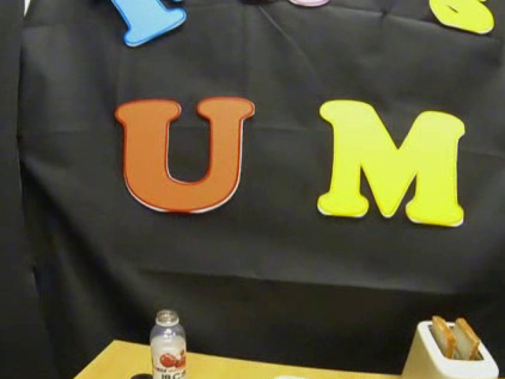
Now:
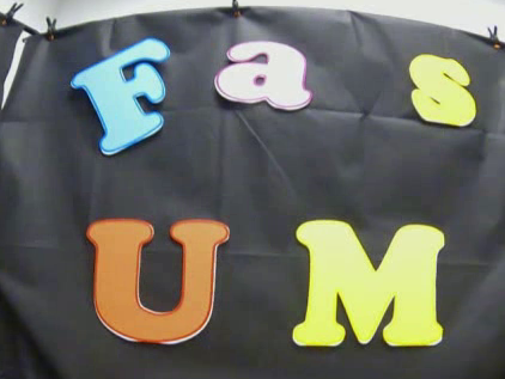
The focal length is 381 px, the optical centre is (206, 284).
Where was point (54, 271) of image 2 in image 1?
[84, 152]
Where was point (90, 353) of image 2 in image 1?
[121, 226]
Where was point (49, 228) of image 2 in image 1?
[77, 114]
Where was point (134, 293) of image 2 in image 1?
[163, 166]
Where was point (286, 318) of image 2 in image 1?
[311, 188]
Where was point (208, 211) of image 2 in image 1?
[234, 89]
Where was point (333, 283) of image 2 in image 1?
[356, 157]
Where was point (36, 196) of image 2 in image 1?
[64, 88]
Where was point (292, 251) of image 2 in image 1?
[316, 126]
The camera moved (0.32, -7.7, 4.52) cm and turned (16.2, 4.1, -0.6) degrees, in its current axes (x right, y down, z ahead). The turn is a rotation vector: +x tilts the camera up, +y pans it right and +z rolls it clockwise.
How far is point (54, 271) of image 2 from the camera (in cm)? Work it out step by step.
Same point in image 1: (84, 152)
Lens distortion: too large to triangulate
Depth ≈ 82.6 cm
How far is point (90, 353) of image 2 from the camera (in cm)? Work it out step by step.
Same point in image 1: (121, 226)
Lens distortion: too large to triangulate
Depth ≈ 80.9 cm
